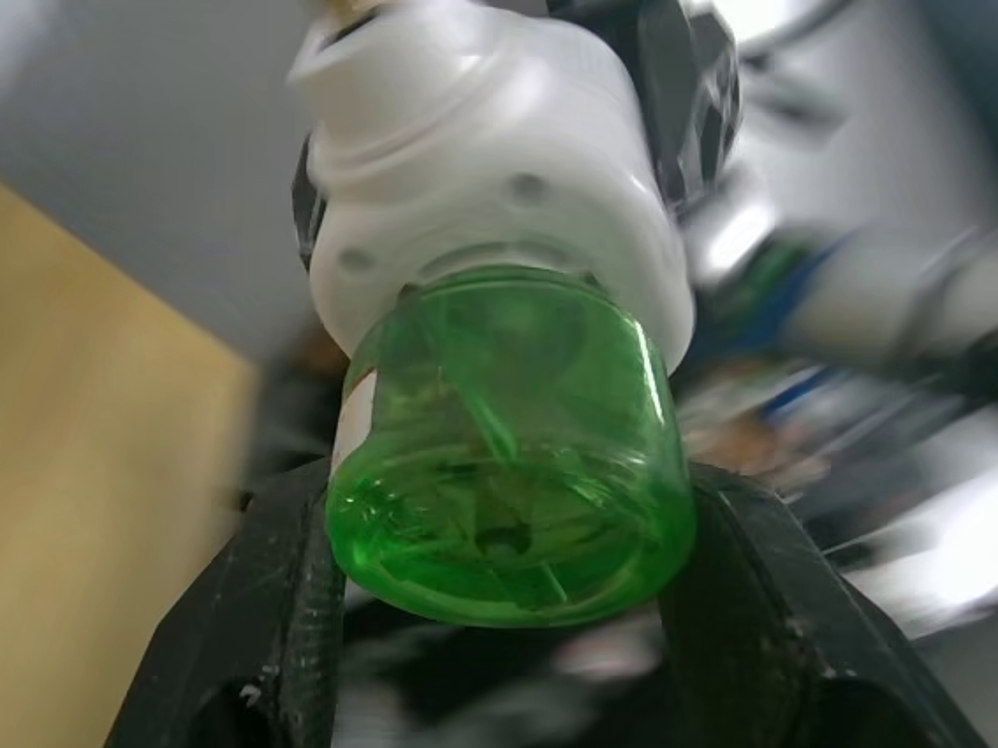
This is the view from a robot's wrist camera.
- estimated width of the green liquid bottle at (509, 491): 3.7 cm.
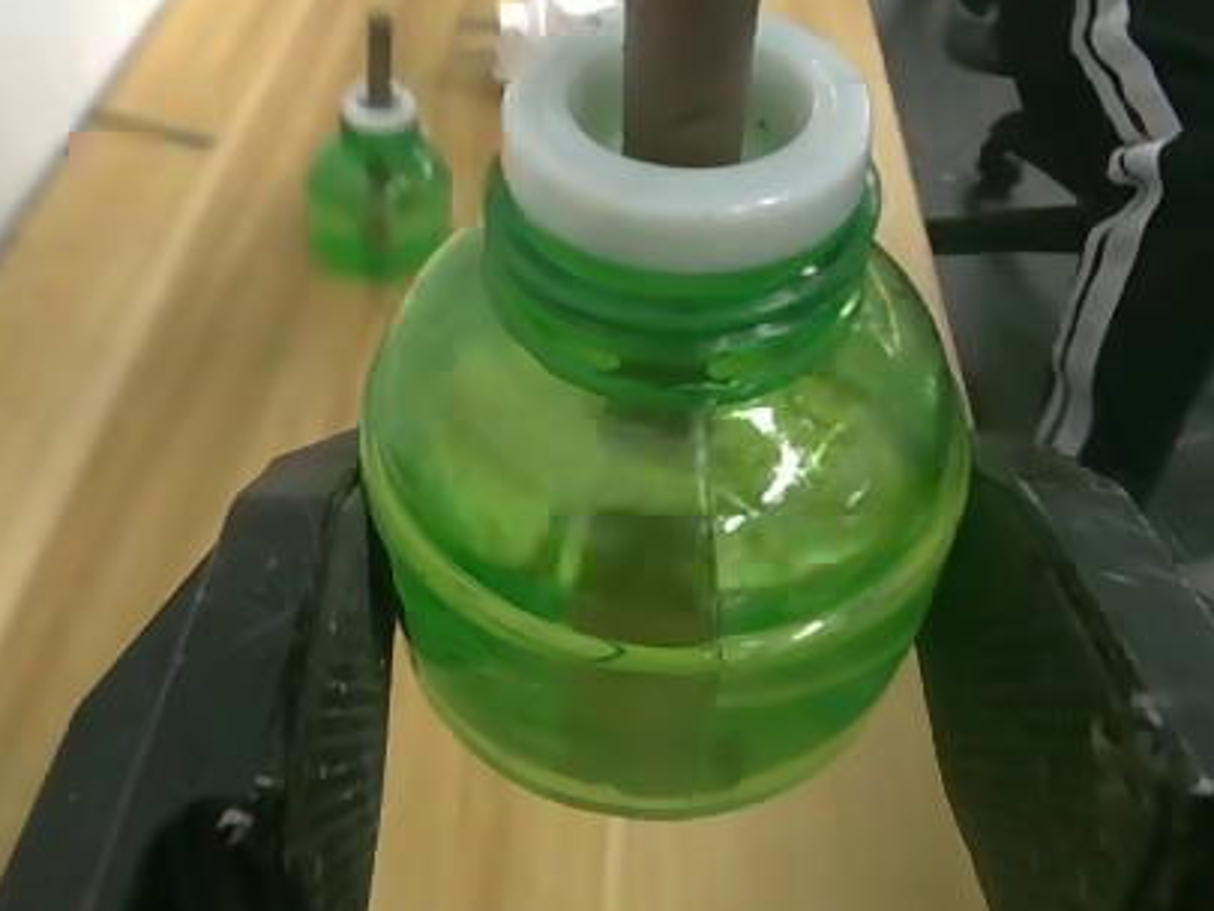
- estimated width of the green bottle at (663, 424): 3.9 cm.
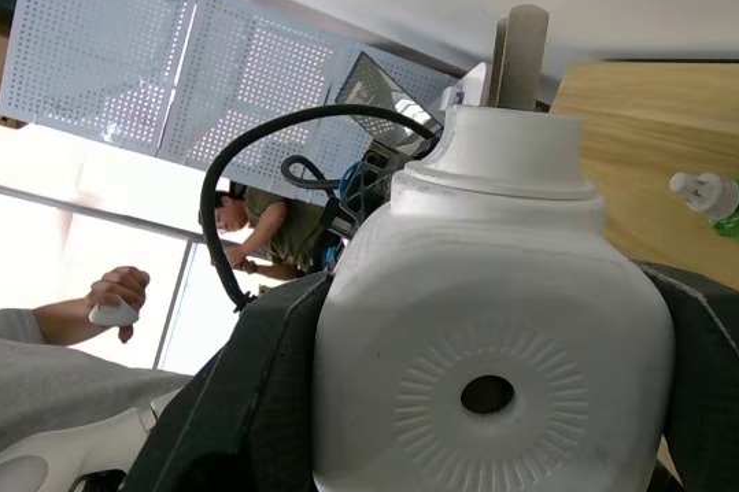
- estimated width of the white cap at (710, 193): 2.7 cm.
